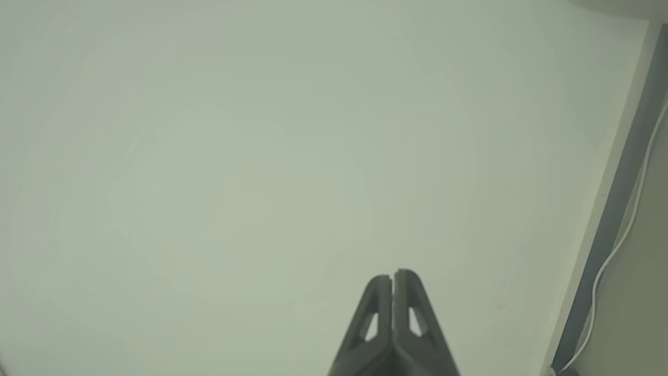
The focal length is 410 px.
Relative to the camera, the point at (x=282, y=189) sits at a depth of 0.75 m.
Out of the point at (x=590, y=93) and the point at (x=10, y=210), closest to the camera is the point at (x=590, y=93).
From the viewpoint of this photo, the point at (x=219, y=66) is 0.67 m away.
